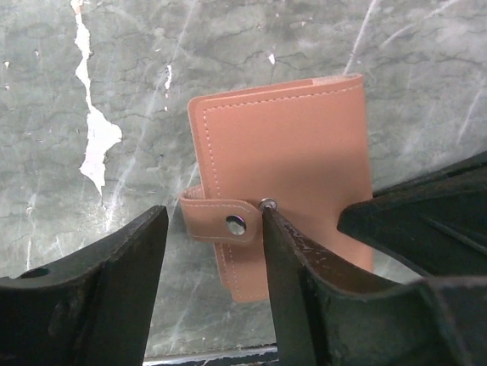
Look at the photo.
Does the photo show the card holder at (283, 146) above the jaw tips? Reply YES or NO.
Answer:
YES.
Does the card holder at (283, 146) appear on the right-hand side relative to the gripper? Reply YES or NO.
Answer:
YES.
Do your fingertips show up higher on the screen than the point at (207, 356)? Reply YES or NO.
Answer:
YES.
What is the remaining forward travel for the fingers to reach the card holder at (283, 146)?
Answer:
20 mm.
